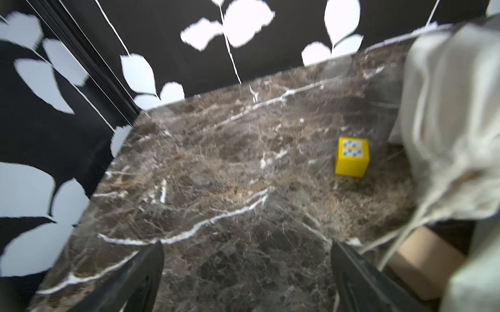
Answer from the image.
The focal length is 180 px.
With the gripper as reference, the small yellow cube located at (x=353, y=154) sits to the right.
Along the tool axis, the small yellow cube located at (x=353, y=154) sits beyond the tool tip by 10 centimetres.
